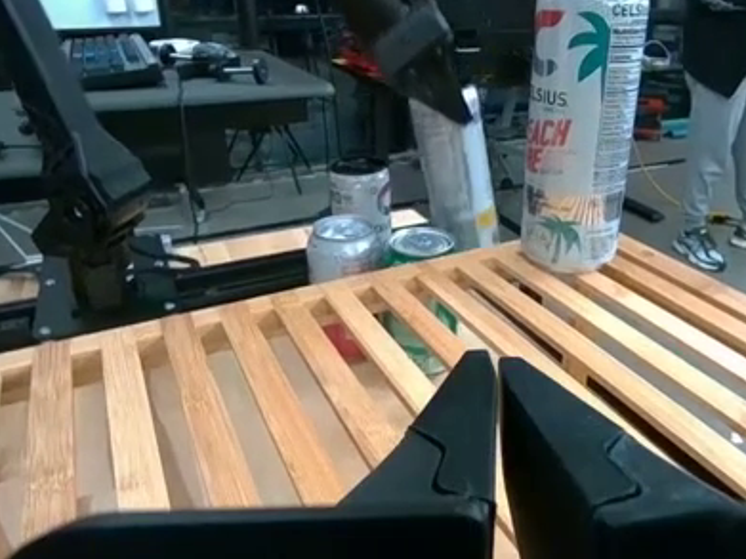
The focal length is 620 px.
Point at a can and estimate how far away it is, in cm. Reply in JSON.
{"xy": [594, 12], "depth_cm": 29.6}
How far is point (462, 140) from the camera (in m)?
0.503
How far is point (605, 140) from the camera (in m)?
0.324
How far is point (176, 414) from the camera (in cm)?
26.8
